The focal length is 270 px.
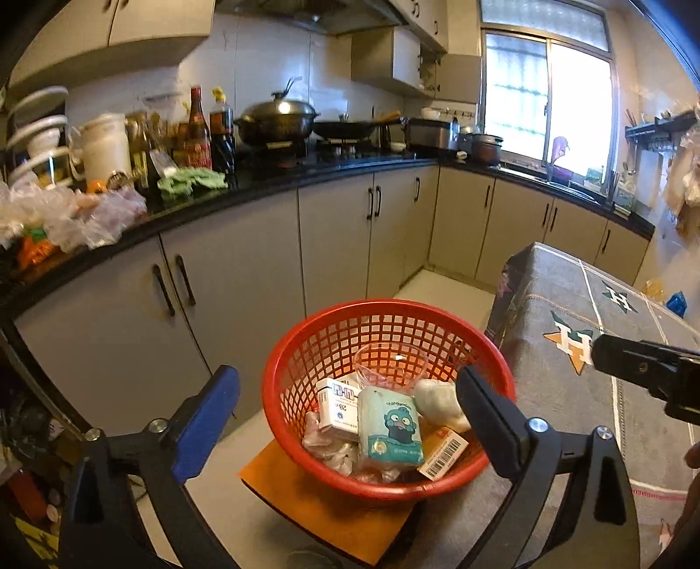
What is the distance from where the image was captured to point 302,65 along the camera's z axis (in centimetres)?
101.3

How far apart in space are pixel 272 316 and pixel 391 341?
56.8 cm

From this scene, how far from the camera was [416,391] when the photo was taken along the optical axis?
23.2cm

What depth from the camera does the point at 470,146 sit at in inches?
61.50

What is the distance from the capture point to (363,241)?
3.485 ft

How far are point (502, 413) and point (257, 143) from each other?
1032mm

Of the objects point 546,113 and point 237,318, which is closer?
point 237,318

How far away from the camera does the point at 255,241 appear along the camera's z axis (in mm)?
642

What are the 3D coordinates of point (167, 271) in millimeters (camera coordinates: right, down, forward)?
(-379, -41, 473)

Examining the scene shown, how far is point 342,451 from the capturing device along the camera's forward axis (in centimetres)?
20.6

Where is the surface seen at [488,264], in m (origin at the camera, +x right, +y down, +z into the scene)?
(0.886, -0.169, 1.529)

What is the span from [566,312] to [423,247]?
4.663 ft

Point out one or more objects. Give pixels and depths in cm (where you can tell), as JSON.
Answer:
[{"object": "red mesh basket", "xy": [306, 350]}, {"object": "barcode carton", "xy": [444, 451], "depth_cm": 18.6}, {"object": "white box", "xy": [339, 407], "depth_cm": 21.3}, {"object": "teal cartoon tissue pack", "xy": [390, 431], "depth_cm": 19.3}, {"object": "white crumpled wad", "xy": [435, 398], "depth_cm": 21.3}, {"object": "black kitchen counter", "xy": [263, 193], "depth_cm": 60.0}]

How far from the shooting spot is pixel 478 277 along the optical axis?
1614mm

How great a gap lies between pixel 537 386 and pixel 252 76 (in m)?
1.366

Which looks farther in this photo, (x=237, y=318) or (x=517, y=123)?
(x=517, y=123)

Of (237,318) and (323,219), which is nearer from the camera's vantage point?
(237,318)

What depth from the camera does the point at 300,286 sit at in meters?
0.854
